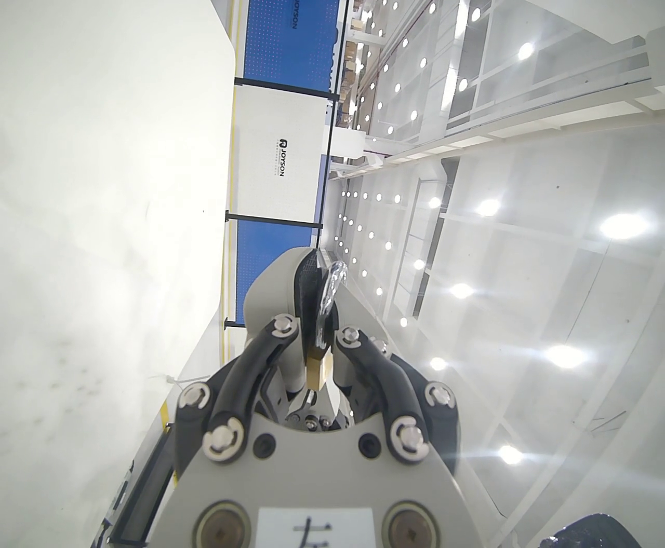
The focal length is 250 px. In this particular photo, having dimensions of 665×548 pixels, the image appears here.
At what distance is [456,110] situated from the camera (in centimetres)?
465.8

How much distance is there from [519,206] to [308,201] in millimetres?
3593

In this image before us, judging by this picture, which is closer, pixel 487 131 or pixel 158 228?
pixel 158 228

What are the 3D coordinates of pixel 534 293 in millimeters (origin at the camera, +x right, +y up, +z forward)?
(3338, -304, 3769)

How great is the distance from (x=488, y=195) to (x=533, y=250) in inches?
50.96

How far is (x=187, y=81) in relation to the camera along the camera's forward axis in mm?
306

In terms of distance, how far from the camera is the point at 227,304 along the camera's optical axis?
136.19 inches

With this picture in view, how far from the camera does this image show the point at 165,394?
0.389 meters

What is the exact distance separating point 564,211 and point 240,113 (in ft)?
15.121

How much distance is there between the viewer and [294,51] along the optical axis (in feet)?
7.894

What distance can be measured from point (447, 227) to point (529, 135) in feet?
6.688

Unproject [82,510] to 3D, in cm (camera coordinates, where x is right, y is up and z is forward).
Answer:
(-22.6, -22.2, 19.9)

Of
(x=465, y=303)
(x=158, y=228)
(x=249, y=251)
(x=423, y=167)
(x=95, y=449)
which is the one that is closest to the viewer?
(x=95, y=449)

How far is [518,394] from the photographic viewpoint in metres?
3.939

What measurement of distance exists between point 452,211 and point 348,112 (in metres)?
4.339

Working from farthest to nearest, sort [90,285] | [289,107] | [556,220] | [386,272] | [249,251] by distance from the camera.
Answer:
1. [386,272]
2. [556,220]
3. [249,251]
4. [289,107]
5. [90,285]

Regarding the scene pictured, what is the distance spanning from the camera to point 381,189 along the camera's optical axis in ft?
22.394

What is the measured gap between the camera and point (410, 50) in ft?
18.421

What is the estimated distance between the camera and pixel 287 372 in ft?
0.309

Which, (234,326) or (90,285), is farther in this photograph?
(234,326)

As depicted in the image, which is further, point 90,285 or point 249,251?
point 249,251

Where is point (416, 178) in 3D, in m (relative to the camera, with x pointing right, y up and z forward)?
(2.214, 2.259, 5.805)

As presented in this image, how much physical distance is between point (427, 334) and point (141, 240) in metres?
6.031
